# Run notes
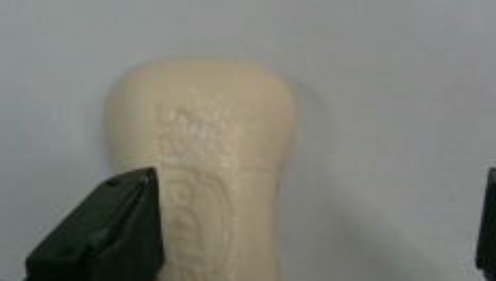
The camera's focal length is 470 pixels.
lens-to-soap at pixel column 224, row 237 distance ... 11.9 cm
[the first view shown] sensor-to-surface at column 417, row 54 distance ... 15.3 cm
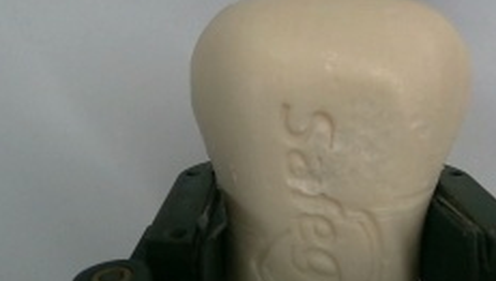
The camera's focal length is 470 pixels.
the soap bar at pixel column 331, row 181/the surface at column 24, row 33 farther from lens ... the surface at column 24, row 33
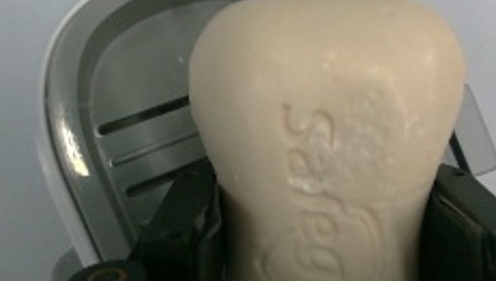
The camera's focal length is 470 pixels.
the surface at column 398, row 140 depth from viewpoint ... 7.7 cm
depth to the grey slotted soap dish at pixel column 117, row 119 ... 9.6 cm
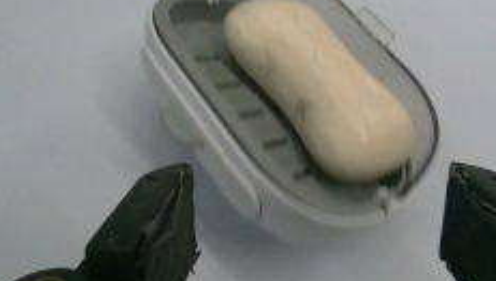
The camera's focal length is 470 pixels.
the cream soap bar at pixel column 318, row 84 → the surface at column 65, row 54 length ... 14.9 cm
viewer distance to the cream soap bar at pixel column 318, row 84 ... 16.7 cm
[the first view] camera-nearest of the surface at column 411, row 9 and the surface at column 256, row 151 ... the surface at column 256, row 151
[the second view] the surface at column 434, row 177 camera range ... 8.3 cm
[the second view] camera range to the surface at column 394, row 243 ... 8.0 cm
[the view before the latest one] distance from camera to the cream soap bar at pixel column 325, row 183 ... 7.8 cm
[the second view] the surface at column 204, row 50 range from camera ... 8.5 cm
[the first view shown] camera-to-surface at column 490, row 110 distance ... 14.8 cm
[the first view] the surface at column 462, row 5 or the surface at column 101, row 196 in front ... the surface at column 101, row 196
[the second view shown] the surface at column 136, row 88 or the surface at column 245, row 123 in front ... the surface at column 245, row 123
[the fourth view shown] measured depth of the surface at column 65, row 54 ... 25.2 cm
